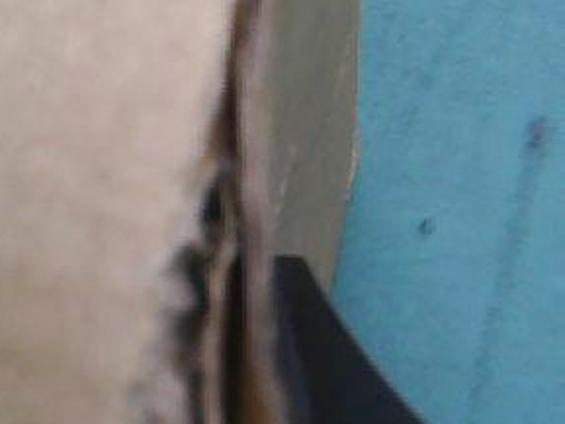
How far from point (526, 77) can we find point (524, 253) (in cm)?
4.6

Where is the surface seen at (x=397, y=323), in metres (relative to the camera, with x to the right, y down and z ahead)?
(0.027, 0.026, 0.241)

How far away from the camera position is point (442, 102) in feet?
0.830

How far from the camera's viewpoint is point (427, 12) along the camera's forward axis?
0.259 metres

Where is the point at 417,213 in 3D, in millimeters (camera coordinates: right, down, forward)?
(34, 0, 247)

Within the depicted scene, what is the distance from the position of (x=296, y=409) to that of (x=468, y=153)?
17.1 centimetres

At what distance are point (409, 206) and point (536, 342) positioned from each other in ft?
0.140

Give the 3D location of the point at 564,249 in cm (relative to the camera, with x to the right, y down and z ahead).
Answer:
(6.8, 0.8, 24.4)

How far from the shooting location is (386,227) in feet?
0.808

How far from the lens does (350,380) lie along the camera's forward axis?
0.093 meters

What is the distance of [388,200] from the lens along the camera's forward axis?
9.75 inches

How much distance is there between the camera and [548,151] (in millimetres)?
249

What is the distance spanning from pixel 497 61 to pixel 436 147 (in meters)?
0.029

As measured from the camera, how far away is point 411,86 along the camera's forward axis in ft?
0.834

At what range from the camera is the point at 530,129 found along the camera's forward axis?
0.251 meters

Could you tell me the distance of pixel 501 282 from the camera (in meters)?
0.242
